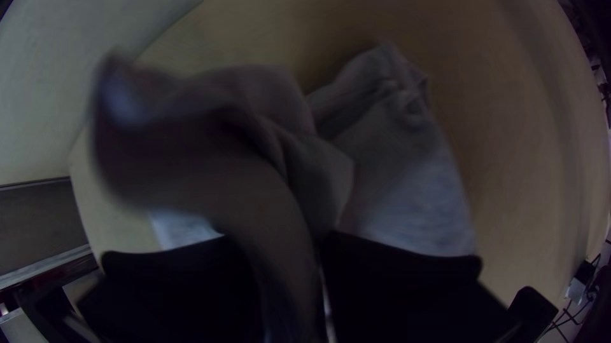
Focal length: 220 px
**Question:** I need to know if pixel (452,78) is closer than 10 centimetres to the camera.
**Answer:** No

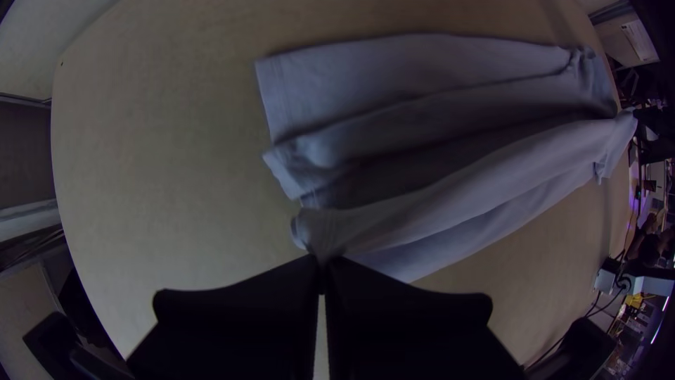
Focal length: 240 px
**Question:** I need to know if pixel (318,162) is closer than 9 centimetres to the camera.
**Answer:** No

